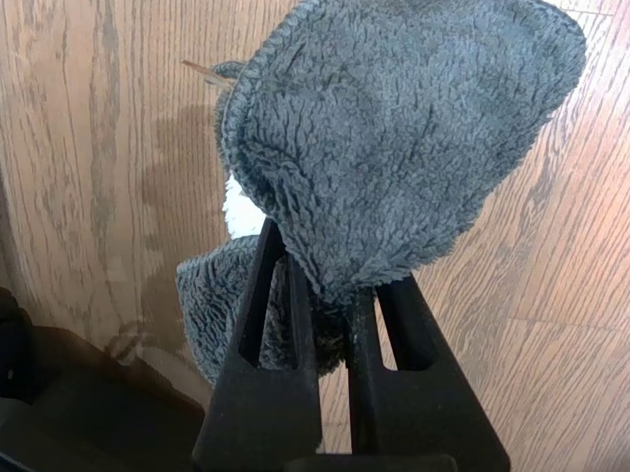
<question>Need the closer of point (x=567, y=377) and the floor @ (x=107, y=104) to the camera. Answer in a sentence.</question>
<answer>It's the floor @ (x=107, y=104).</answer>
<question>I'd like the distance from the camera to point (x=567, y=350). Answer in a sentence.</question>
<answer>It's about 55.7 cm away.</answer>
<question>Is point (x=182, y=15) at a shallower depth than point (x=455, y=300)?</question>
<answer>Yes</answer>
